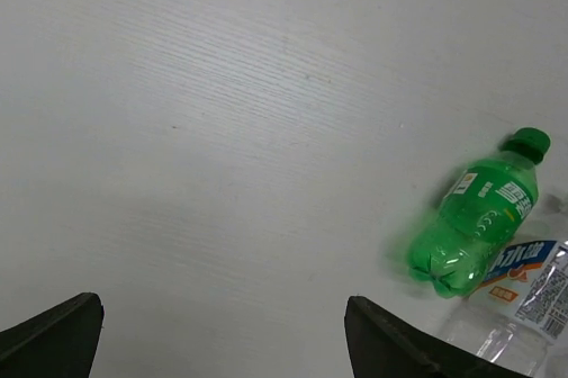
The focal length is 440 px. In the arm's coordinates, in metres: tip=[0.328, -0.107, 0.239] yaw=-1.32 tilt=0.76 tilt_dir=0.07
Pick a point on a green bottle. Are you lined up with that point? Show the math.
Green bottle: pixel (476, 223)
Where the gripper would land if it went straight down: (188, 237)
Error right in the image ~ 0.218 m
Error up in the image ~ 0.013 m
Image right, in the arm's axes = (cos(yaw), sin(yaw)) = (cos(-1.32), sin(-1.32)) = (0.248, -0.969)
Image up, in the arm's axes = (-sin(yaw), cos(yaw)) = (0.969, 0.248)
Move = error right * image right + error up * image up = 0.218 * (0.248, -0.969) + 0.013 * (0.969, 0.248) = (0.067, -0.208) m
New position = tip + move = (0.328, -0.107) + (0.067, -0.208) = (0.395, -0.315) m
Distance to move = sqrt(0.067**2 + (-0.208)**2) = 0.219 m
Lined up (within 0.02 m)? 0.219 >= 0.02, so no
